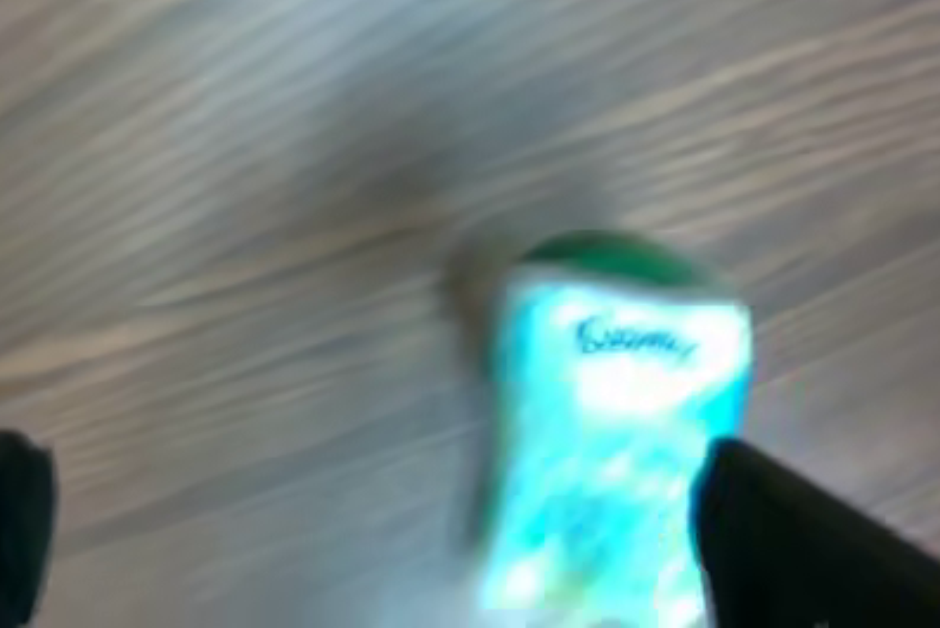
In this image, how far are the gripper's fingertips from the container at (619, 439)? Report lengths in inches. Leave out the unit. 3.6
